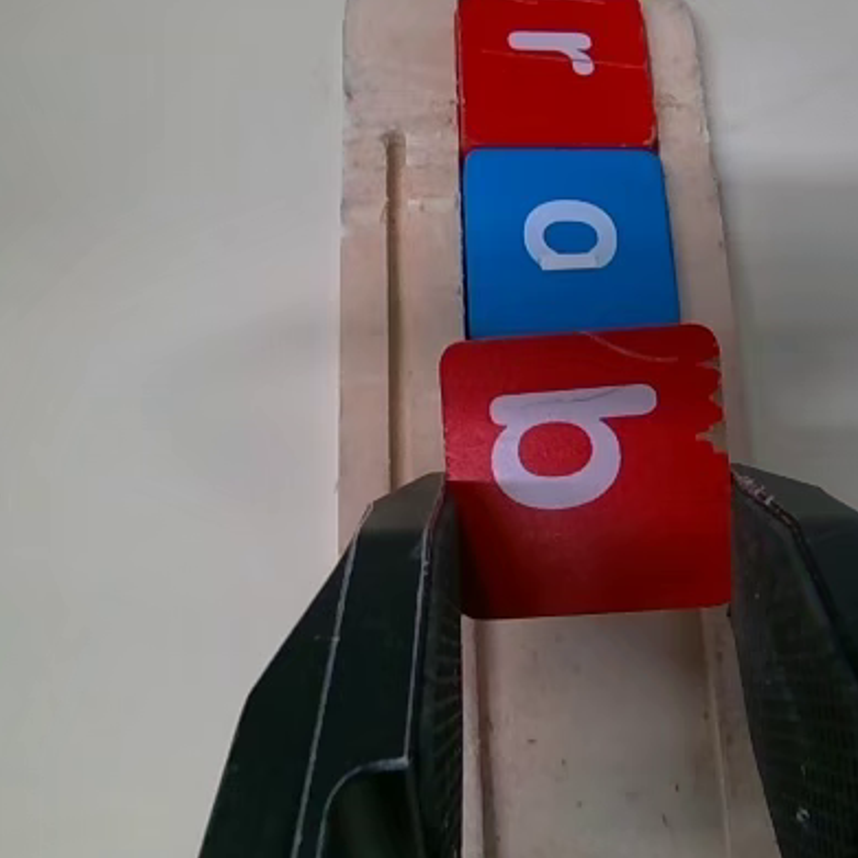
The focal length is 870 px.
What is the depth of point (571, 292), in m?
0.124
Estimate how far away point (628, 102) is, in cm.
13.5
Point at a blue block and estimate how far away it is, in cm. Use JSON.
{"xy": [567, 227], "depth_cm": 12.7}
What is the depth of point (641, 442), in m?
0.097
